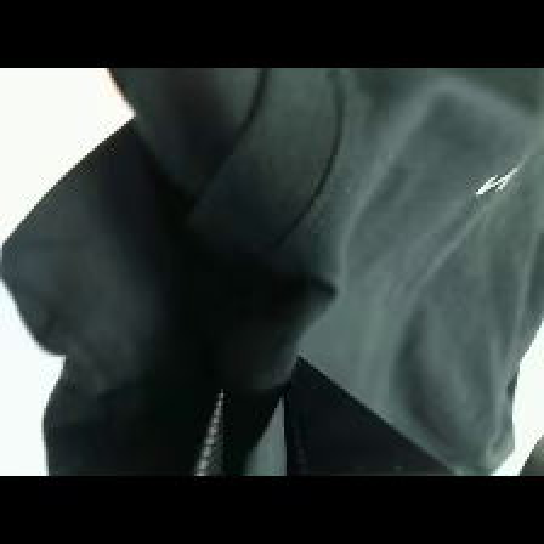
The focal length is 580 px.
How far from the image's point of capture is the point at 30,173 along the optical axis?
0.184m

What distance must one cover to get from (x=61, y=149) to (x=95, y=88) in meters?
0.023

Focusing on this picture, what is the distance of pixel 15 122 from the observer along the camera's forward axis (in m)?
0.177

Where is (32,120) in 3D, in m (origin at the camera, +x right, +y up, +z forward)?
(-0.068, 0.050, 0.180)

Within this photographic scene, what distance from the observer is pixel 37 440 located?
21.3cm

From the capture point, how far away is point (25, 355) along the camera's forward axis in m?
0.201

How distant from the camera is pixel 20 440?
209 millimetres

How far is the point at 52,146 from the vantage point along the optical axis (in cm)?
18.7

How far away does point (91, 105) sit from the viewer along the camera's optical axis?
0.192 meters

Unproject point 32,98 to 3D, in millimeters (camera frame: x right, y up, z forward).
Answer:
(-68, 56, 179)

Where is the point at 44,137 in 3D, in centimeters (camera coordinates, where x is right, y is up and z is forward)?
(-6.6, 4.6, 18.4)

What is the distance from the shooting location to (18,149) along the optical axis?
0.179 meters

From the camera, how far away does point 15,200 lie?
0.182 metres
